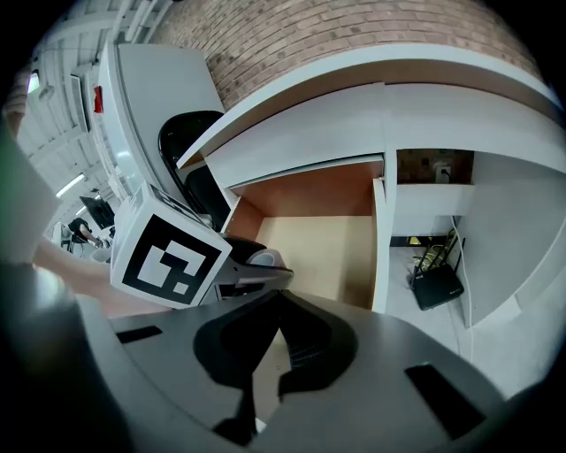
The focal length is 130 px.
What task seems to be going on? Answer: Using a gripper at an open drawer.
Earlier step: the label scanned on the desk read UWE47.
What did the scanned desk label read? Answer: The scanned desk label read UWE47.
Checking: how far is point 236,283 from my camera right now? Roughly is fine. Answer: 0.12 metres.
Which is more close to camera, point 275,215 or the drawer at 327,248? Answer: The drawer at 327,248.
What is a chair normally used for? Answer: A chair is normally used for sitting on.
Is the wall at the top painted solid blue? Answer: No, it's brick.
